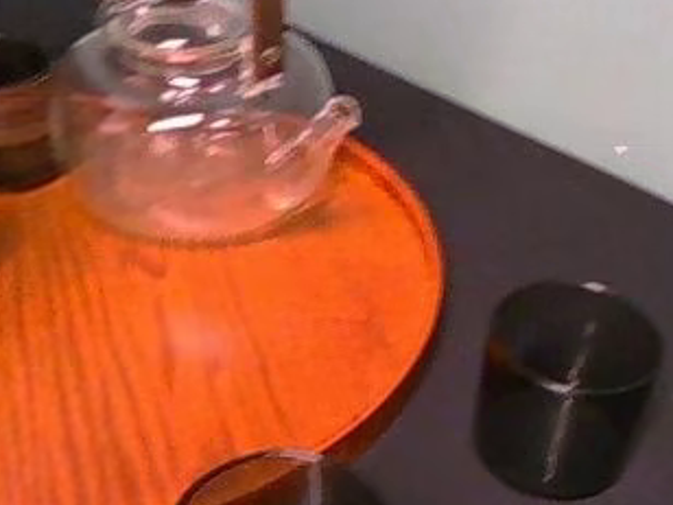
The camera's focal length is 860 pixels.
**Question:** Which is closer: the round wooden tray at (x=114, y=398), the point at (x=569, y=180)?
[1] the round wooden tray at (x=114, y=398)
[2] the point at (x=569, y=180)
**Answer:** [1]

